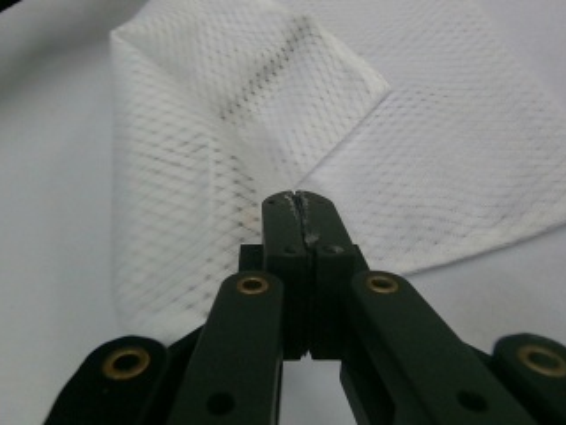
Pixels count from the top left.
Input: Estimate the real-world distance between the surface at [508, 326] and the spot at pixel [428, 151]. Use mm. Just the number.
Output: 93
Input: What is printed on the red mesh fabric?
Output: The mesh fabric is white, not red, and no print is visible
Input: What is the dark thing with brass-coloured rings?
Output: A robot gripper
Input: Tell me the distance from the viewpoint to the spot at pixel [428, 151]. Use mm. Just the number.
Output: 205
Input: How far is it from the surface at [236, 114] over to the surface at [39, 406]? Use mm. Just the number.
Output: 188
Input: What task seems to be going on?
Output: Handling or folding a cloth
Input: For this photo, is the surface at [434, 170] or the surface at [508, 326] closer to the camera?
Output: surface at [508, 326]
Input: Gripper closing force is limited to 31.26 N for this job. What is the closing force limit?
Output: The closing force limit is 31.26 N.
